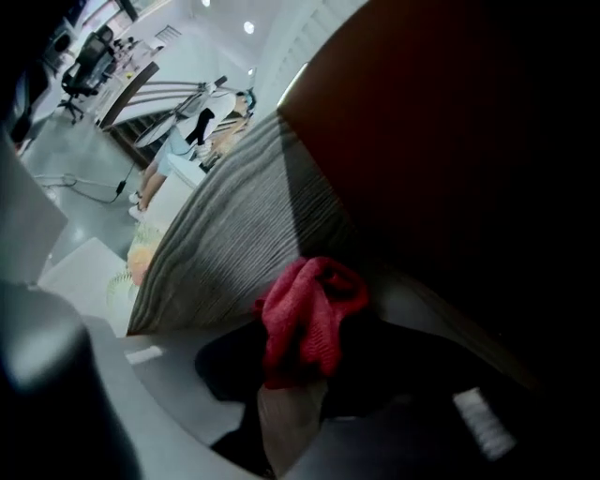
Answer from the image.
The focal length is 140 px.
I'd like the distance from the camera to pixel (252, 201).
2.9 inches

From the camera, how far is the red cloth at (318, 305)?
3.5 inches

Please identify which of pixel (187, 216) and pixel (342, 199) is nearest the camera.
pixel (187, 216)

